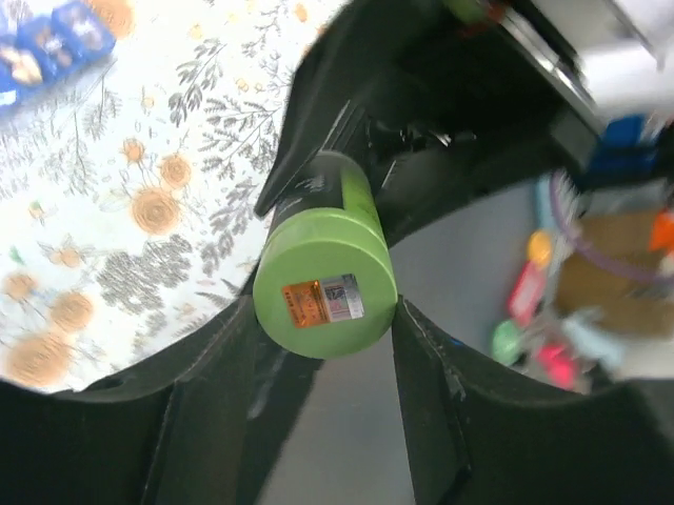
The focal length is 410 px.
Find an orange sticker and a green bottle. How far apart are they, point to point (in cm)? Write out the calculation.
Orange sticker: at (302, 297), depth: about 13.8 cm
Green bottle: at (323, 288), depth: about 13.6 cm
Gap in the image plane: about 0.8 cm
Depth gap = 13.8 - 13.6 = 0.2 cm
Total distance = sqrt(gap in the image plane^2 + depth gap^2) = sqrt(0.8^2 + 0.2^2) = 0.8 cm
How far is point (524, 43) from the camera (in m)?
0.131
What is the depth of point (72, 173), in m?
0.325
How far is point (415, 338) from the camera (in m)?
0.102
